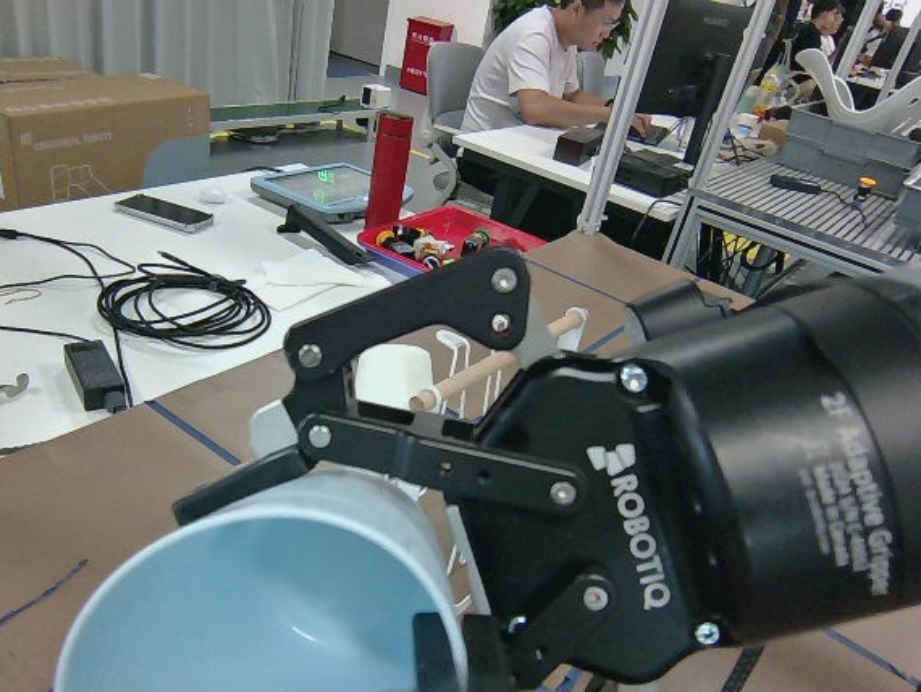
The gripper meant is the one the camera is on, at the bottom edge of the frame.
The approach depth from the fingertips to the light blue cup is about 0.04 meters.
I need to move sideways to line up with the light blue cup, and the move is 0.05 meters left.
